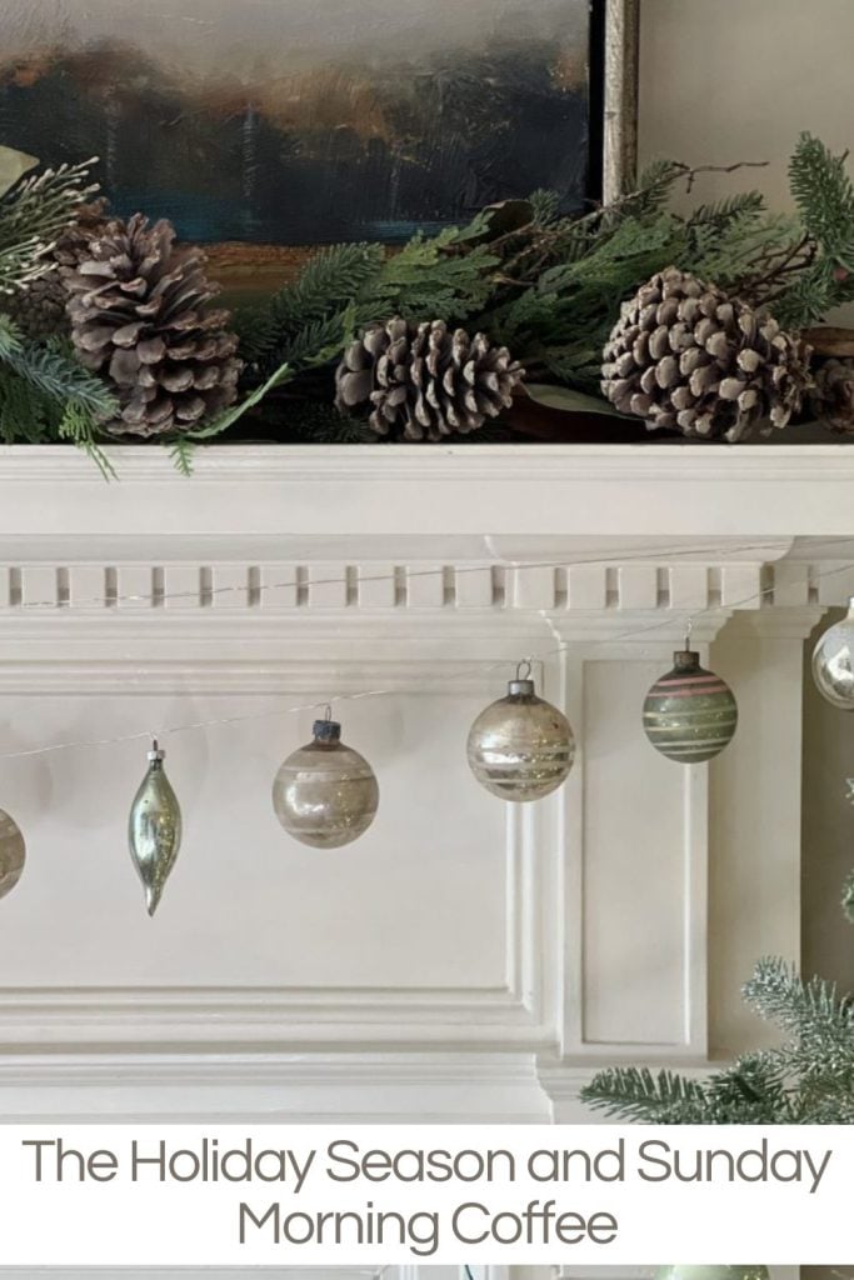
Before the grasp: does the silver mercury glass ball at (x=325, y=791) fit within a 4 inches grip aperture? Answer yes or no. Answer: yes
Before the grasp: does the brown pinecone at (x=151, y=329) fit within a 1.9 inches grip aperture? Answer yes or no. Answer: no
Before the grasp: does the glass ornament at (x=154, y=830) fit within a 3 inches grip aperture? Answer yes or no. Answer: yes
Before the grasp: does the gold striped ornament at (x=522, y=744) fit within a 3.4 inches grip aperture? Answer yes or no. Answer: yes
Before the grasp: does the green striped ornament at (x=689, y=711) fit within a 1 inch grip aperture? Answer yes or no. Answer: no
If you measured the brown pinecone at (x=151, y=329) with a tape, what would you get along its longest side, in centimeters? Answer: 11.3
